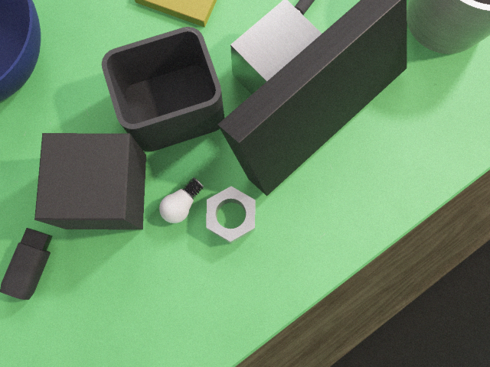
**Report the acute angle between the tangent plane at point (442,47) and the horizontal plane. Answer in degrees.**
about 81 degrees

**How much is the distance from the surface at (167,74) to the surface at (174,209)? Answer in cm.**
about 12 cm

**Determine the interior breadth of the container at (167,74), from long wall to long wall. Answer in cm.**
about 6 cm

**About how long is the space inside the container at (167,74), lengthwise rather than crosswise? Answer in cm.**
about 7 cm

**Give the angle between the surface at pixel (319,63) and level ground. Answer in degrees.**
about 24 degrees

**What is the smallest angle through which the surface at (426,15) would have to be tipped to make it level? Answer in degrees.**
about 84 degrees

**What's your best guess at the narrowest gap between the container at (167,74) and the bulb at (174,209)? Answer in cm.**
about 4 cm

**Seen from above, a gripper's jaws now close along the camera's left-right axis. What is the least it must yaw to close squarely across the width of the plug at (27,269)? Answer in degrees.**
about 18 degrees

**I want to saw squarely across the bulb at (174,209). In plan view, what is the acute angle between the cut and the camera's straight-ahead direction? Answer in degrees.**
about 48 degrees

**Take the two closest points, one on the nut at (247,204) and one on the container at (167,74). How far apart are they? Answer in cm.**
about 5 cm

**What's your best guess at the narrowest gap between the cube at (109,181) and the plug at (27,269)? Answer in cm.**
about 1 cm

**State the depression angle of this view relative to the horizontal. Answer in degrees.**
about 78 degrees

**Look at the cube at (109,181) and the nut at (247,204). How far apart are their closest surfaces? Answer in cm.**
about 5 cm

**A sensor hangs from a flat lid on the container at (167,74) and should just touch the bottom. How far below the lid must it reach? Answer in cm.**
about 6 cm

